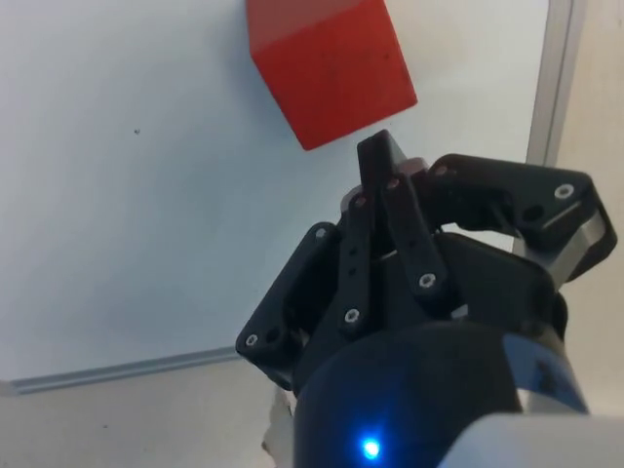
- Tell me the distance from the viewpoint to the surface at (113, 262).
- 35 cm
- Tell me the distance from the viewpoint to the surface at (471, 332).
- 11 cm
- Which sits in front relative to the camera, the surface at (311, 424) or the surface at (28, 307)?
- The surface at (311, 424)
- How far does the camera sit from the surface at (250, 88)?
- 28 cm
